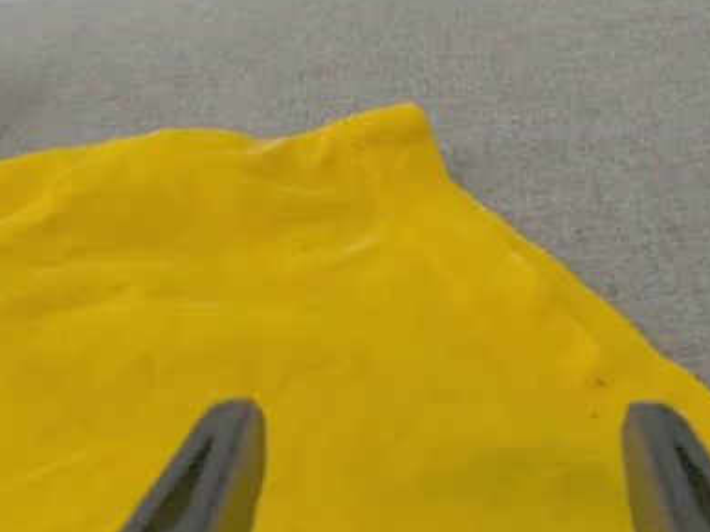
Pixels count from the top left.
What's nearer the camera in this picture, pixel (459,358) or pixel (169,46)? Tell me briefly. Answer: Should be pixel (459,358).
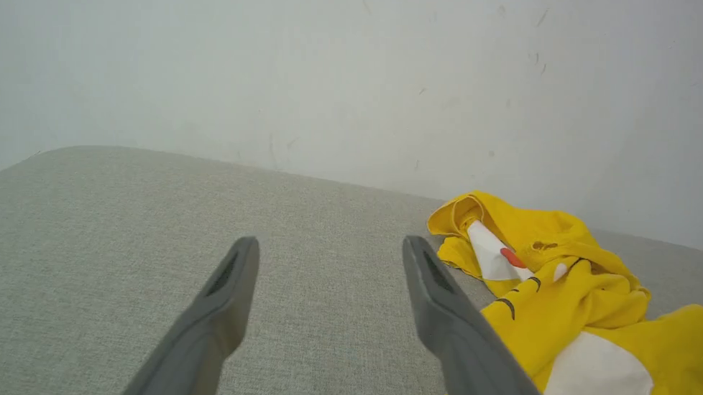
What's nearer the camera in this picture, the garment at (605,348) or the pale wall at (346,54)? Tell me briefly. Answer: Should be the garment.
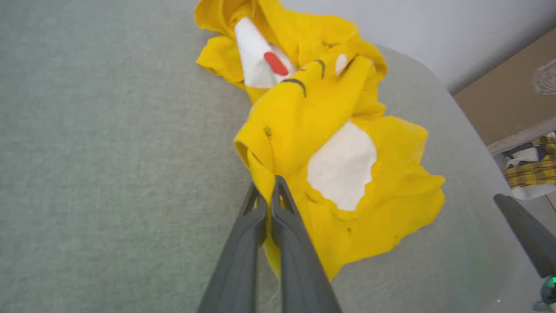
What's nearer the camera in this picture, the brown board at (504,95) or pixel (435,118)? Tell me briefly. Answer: Should be pixel (435,118).
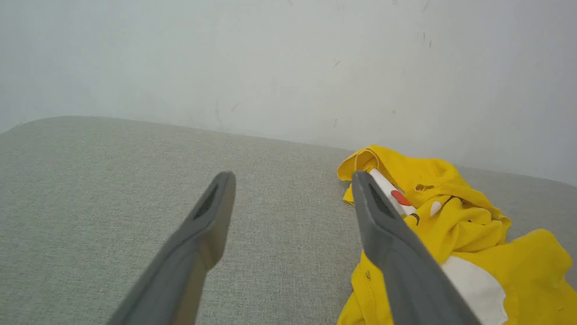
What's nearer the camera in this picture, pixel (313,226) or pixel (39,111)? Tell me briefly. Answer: Should be pixel (313,226).
